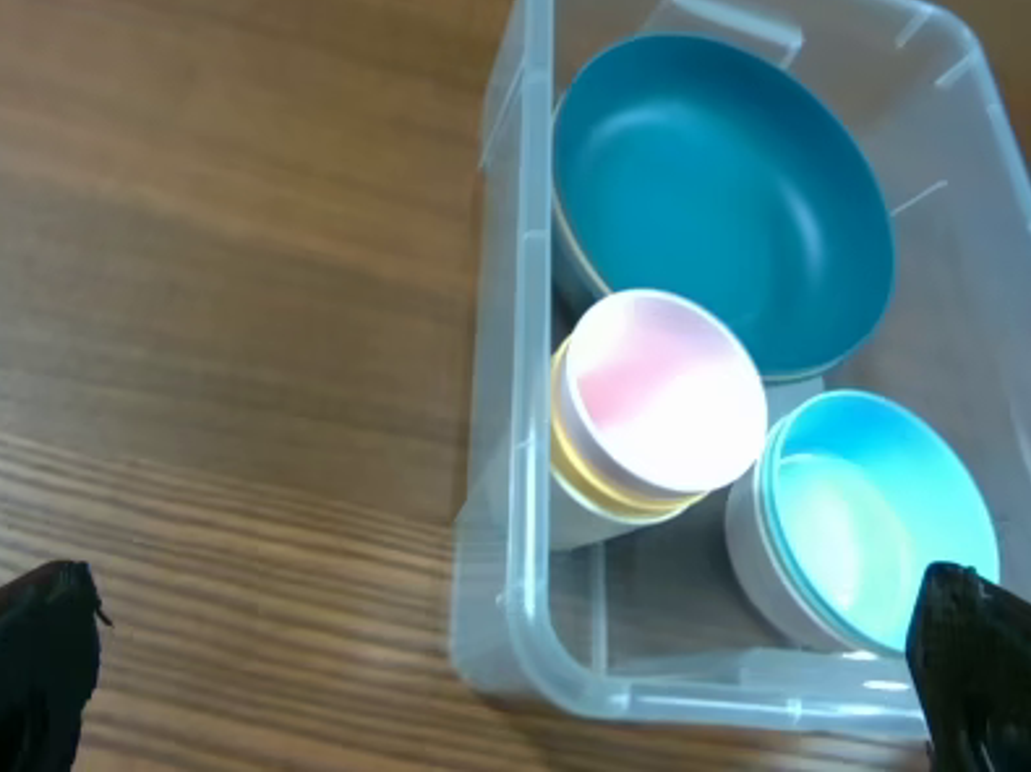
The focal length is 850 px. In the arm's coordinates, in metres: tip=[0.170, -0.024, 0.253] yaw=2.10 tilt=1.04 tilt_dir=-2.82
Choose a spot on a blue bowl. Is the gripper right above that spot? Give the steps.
Blue bowl: pixel (721, 207)
Where the gripper would land: (264, 749)
Offset right in the image ≈ 0.214 m
Offset up in the image ≈ 0.285 m
Image right, in the arm's axes = (cos(yaw), sin(yaw)) = (cos(2.10), sin(2.10)) = (-0.505, 0.863)
Image up, in the arm's axes = (-sin(yaw), cos(yaw)) = (-0.863, -0.505)
Move = offset right × image right + offset up × image up = 0.214 × (-0.505, 0.863) + 0.285 × (-0.863, -0.505) = (-0.354, 0.041) m
New position = tip + move = (0.170, -0.024) + (-0.354, 0.041) = (-0.184, 0.017) m
Length of the move = √((-0.354)² + 0.041²) = 0.356 m
Lined up (within 0.02 m)? 0.356 ≥ 0.02, so no
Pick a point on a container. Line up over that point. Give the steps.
Container: pixel (609, 629)
Where the gripper would land: (264, 749)
Offset right in the image ≈ 0.143 m
Offset up in the image ≈ 0.052 m
Image right, in the arm's axes = (cos(yaw), sin(yaw)) = (cos(2.10), sin(2.10)) = (-0.505, 0.863)
Image up, in the arm's axes = (-sin(yaw), cos(yaw)) = (-0.863, -0.505)
Move = offset right × image right + offset up × image up = 0.143 × (-0.505, 0.863) + 0.052 × (-0.863, -0.505) = (-0.117, 0.097) m
New position = tip + move = (0.170, -0.024) + (-0.117, 0.097) = (0.053, 0.073) m
Length of the move = √((-0.117)² + 0.097²) = 0.152 m
Lined up already (within 0.02 m)? 0.152 ≥ 0.02, so no
